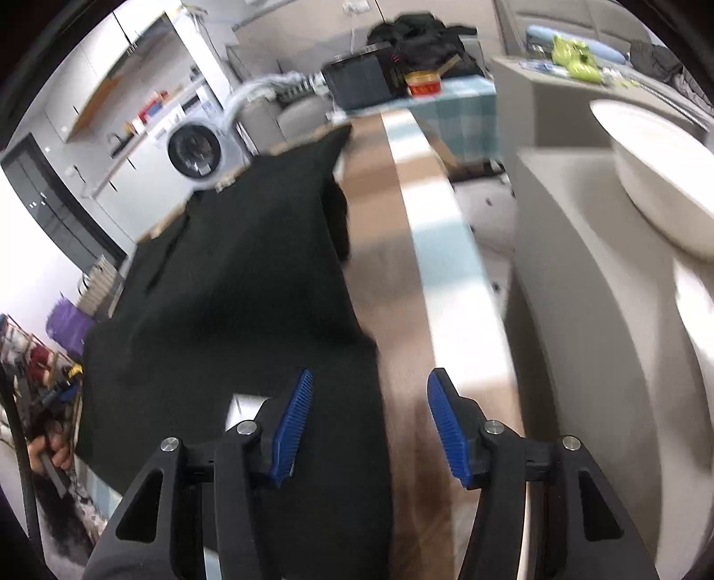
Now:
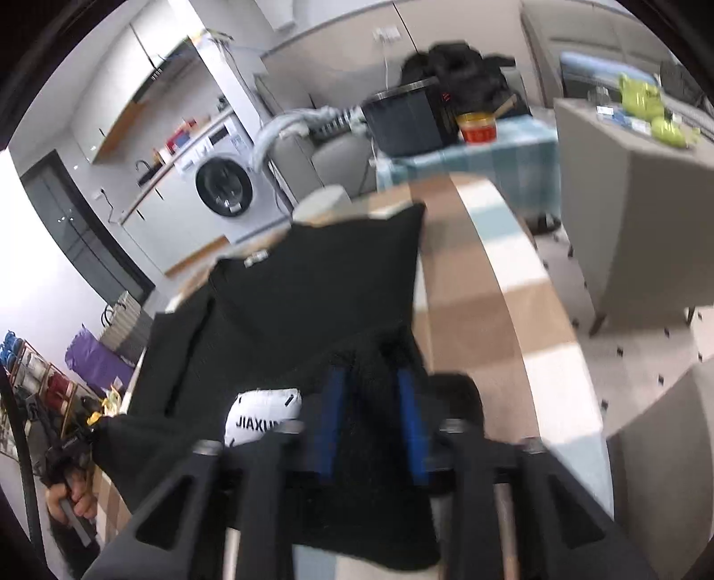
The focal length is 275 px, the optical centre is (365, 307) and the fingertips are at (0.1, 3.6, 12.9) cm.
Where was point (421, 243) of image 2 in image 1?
[346, 150]
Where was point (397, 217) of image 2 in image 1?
[330, 134]
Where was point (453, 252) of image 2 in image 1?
[367, 154]
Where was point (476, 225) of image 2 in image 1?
[386, 136]
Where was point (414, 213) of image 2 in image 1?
[343, 130]
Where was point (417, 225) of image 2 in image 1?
[344, 137]
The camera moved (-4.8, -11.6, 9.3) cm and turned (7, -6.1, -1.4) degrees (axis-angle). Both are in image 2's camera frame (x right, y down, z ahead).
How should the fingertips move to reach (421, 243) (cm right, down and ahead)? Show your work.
Same point in image 1: (346, 150)
Lens distortion: too large to triangulate
Estimated depth ≈ 28.5 cm
Right of the camera ≈ 6.0 cm
Down from the camera ≈ -6.8 cm
From the fingertips = (right, down, depth) - fingertips = (6.0, -6.8, 28.5) - (0.1, 3.6, 12.9) = (5.9, -10.4, 15.6) cm
If I closed now, would that point be between the fingertips? no
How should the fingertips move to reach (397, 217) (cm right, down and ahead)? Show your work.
Same point in image 1: (330, 134)
Lens distortion: too large to triangulate
Estimated depth ≈ 32.4 cm
Right of the camera ≈ 3.9 cm
Down from the camera ≈ -11.0 cm
From the fingertips = (right, down, depth) - fingertips = (3.9, -11.0, 32.4) - (0.1, 3.6, 12.9) = (3.8, -14.6, 19.5) cm
If I closed now, would that point be between the fingertips? no
